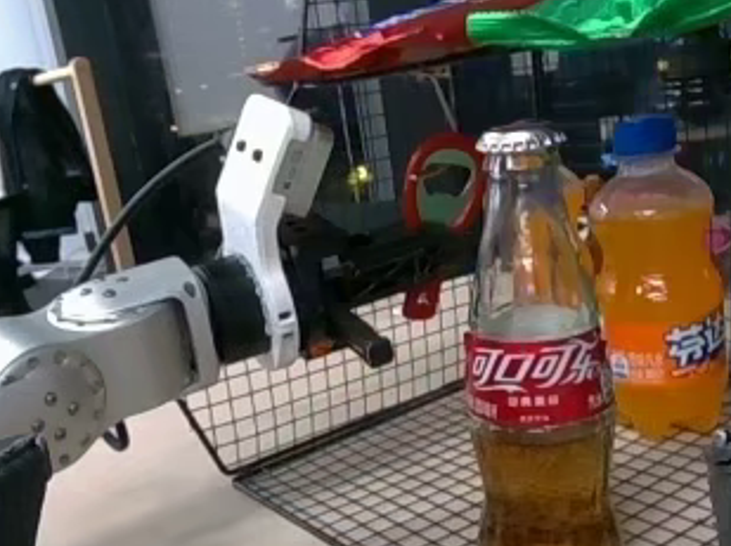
> Which object has the greater depth, the surface at [337, 343] or the surface at [356, 424]?
A: the surface at [337, 343]
B: the surface at [356, 424]
B: the surface at [356, 424]
> please estimate depth for the surface at [630, 362]
A: 18.2 inches
B: 11.1 inches
A: 18.2 inches
> How far away does the surface at [301, 334] sit from the point where this was shot?
A: 16.6 inches
B: 10.0 inches
A: 16.6 inches
> depth from camera for the surface at [199, 306]
A: 4.1 inches
B: 8.0 inches
C: 15.7 inches
C: 15.7 inches
